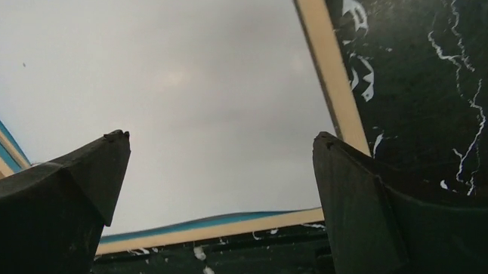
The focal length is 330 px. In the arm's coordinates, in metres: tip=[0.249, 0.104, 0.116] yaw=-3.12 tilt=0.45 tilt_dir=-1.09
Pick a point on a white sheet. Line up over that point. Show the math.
White sheet: pixel (111, 20)
Going straight down, the gripper lands at: (252, 59)
Error right in the image ≈ -0.107 m
Error up in the image ≈ 0.024 m
Image right, in the arm's axes = (cos(yaw), sin(yaw)) = (cos(-3.12), sin(-3.12)) = (-1.000, -0.022)
Image up, in the arm's axes = (-sin(yaw), cos(yaw)) = (0.022, -1.000)
Move = error right * image right + error up * image up = -0.107 * (-1.000, -0.022) + 0.024 * (0.022, -1.000) = (0.108, -0.022) m
Target = tip + move = (0.249, 0.104) + (0.108, -0.022) = (0.357, 0.082) m
Distance to move = sqrt(0.108^2 + (-0.022)^2) = 0.110 m
Lined up before moving (within 0.02 m)? 0.110 >= 0.02, so no
